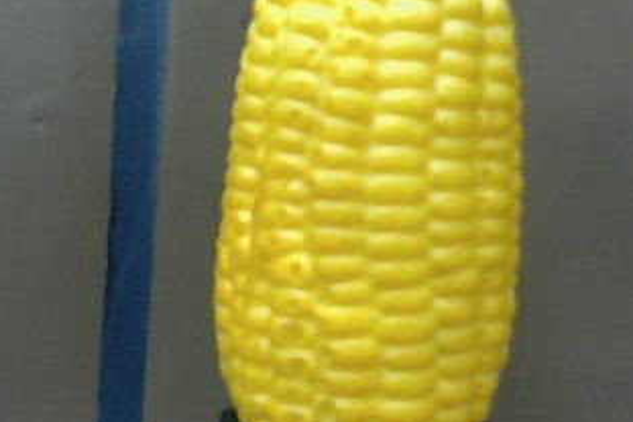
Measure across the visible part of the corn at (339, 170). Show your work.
True span ~ 4.4 cm
Edge pixels: (228, 164), (523, 180)
Span in pixels = sqrt((523 - 228)**2 + (180 - 164)**2) = 295 px
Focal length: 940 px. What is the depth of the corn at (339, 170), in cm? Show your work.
Distance from the camera = focal length * true span / span in pixels = 940 * 4.4 / 295 = 14.0 cm
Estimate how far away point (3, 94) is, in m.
0.192
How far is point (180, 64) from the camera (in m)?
0.188
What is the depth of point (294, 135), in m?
0.134
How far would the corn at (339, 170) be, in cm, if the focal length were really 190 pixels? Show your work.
Distance from the camera = focal length * true span / span in pixels = 190 * 4.4 / 295 = 2.8 cm
